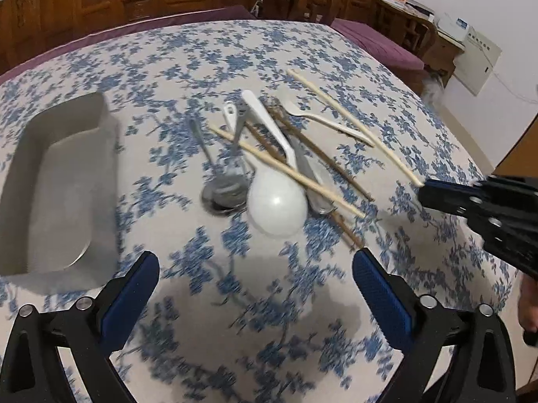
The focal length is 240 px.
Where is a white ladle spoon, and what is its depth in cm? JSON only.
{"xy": [277, 201], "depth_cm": 20.2}
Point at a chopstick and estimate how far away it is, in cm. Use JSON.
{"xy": [264, 157], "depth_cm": 24.4}
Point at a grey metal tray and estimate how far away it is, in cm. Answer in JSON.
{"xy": [55, 231], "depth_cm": 17.4}
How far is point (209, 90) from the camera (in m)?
0.322
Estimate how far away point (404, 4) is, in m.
1.084
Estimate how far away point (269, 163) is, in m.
0.241
